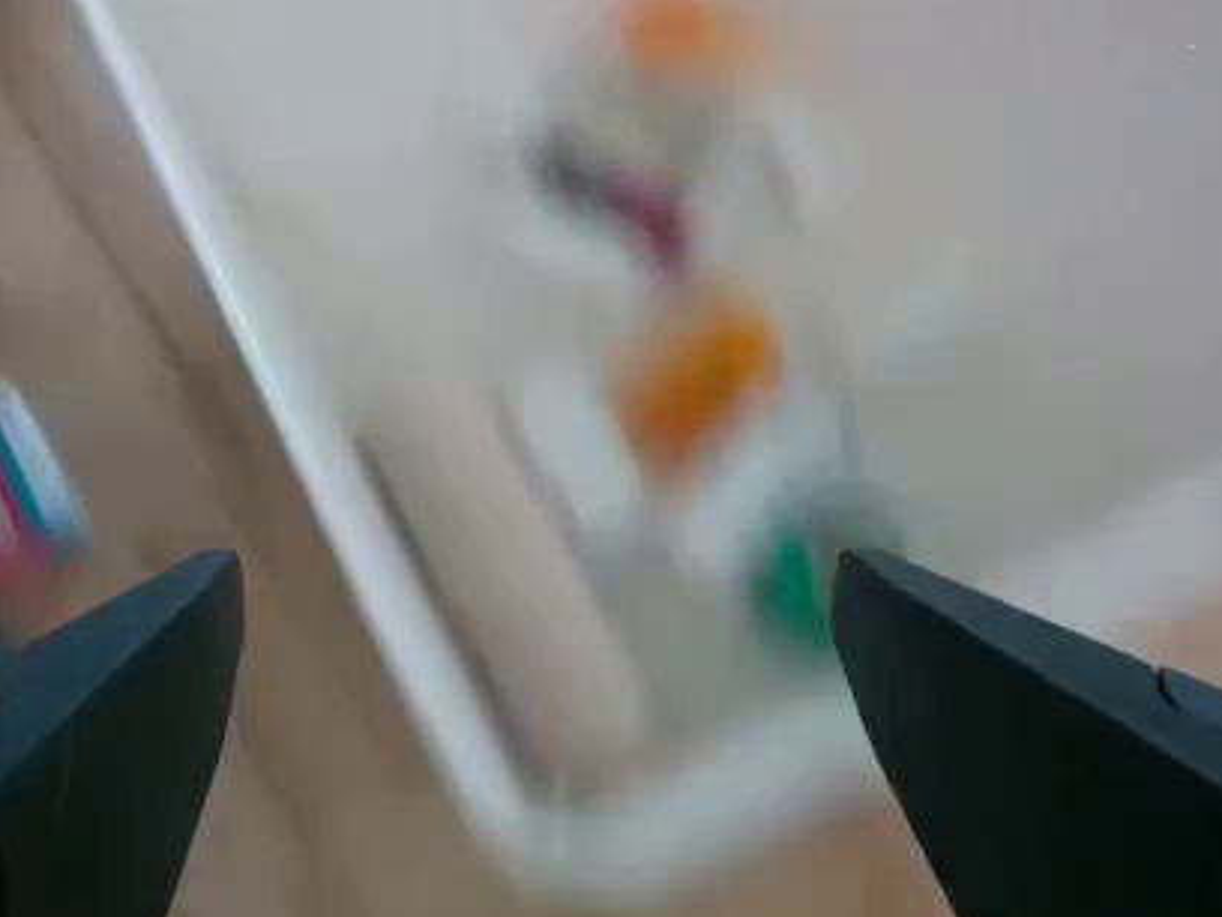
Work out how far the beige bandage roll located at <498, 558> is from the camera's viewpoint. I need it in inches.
Roughly 14.5 in.
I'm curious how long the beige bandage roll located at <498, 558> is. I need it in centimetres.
Roughly 17.5 cm.
